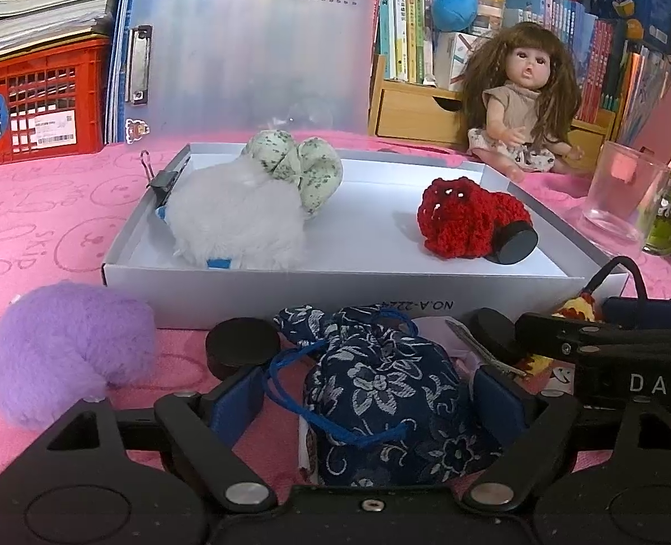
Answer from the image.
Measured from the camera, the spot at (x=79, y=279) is 22 centimeters away.
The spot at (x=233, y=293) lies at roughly 19 centimeters from the camera.
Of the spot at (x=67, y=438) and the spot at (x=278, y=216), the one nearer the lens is the spot at (x=67, y=438).
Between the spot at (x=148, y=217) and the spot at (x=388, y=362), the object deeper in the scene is the spot at (x=148, y=217).
